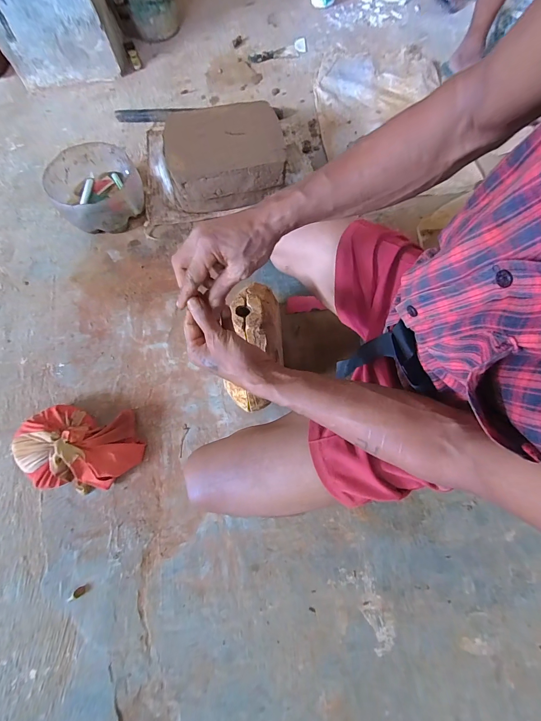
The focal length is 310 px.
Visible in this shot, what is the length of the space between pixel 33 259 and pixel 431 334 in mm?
1050

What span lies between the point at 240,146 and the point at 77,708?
1.218 m

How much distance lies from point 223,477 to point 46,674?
532 mm

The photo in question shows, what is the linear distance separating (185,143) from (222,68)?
59.7cm

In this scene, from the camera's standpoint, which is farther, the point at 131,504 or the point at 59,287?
the point at 59,287

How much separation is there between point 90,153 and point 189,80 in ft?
1.705

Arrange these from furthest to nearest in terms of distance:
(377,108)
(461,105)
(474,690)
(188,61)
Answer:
1. (188,61)
2. (377,108)
3. (474,690)
4. (461,105)

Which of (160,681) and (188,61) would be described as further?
(188,61)

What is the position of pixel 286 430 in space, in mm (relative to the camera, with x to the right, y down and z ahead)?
(25, 106, 476)

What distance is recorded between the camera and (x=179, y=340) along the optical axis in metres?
0.797

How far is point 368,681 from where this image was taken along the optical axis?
21.88 inches

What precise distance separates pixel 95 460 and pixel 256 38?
1544 mm

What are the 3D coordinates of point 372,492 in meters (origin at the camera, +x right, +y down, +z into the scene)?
(0.142, 0.183, 0.430)

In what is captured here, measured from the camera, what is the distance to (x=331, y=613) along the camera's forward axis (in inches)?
23.33

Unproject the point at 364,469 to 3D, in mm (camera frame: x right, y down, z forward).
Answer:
(130, 149, 425)

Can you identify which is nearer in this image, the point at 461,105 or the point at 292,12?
the point at 461,105

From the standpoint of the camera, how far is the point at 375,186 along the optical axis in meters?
0.339

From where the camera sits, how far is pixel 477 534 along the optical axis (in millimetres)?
641

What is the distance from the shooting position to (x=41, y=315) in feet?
2.709

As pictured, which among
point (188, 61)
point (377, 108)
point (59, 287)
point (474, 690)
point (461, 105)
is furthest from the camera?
point (188, 61)

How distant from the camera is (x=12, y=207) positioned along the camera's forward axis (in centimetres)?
93.2

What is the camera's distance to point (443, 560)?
2.048 feet

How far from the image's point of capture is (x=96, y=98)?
109.5 centimetres
